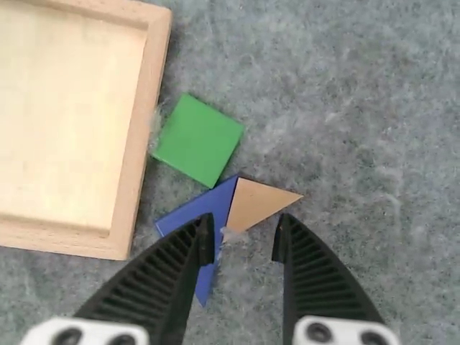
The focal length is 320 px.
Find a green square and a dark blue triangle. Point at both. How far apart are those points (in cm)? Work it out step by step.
Green square: pixel (198, 140), depth ≈ 16.3 cm
Dark blue triangle: pixel (216, 200), depth ≈ 16.2 cm
Offset in the image plane ≈ 3.2 cm
Depth offset = 16.3 - 16.2 = 0.1 cm
Distance = √(offset in the image plane² + depth offset²) = √(3.2² + 0.1²) = 3.2 cm
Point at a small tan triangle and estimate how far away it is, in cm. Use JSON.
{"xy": [256, 200], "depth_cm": 16.5}
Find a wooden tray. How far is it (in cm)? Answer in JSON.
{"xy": [82, 61], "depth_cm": 16.2}
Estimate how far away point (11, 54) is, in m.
0.158
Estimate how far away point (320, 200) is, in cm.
17.7
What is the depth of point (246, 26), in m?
0.171
